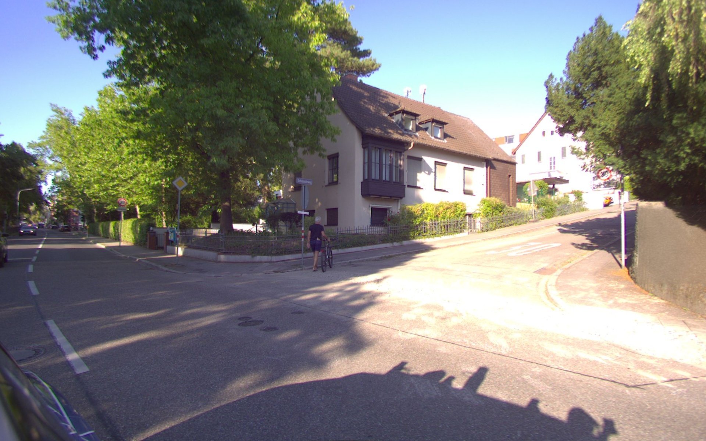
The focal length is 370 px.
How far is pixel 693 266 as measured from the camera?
20.3 ft

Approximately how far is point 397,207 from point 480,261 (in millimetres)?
10565

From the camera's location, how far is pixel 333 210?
73.0ft

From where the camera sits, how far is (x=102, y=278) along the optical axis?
35.2ft

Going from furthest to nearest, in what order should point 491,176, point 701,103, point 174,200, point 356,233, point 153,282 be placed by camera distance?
point 491,176 > point 174,200 > point 356,233 > point 153,282 > point 701,103

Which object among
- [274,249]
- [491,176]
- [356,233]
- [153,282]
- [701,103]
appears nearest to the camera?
[701,103]

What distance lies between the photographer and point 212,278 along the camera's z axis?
1082 cm

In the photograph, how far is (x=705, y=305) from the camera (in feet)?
19.3

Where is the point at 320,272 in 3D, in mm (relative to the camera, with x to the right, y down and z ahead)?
(-845, 1622, 11474)

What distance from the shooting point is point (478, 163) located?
27.3 m

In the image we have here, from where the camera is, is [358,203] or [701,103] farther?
[358,203]

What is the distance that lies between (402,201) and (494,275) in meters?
13.1

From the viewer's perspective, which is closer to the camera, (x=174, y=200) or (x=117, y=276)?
(x=117, y=276)

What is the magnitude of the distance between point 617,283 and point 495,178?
2175cm

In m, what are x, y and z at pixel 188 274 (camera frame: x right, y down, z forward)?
(-5.40, 1.83, 12.48)

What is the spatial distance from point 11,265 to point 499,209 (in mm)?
25342

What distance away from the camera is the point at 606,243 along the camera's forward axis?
550 inches

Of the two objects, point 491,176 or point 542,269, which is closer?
point 542,269

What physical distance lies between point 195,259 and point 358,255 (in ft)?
24.6

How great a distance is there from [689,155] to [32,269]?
1892 centimetres

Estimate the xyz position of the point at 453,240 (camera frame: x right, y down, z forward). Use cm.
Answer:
(557, 110, 1926)

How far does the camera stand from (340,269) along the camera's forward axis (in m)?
11.8

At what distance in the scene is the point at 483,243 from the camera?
57.4ft
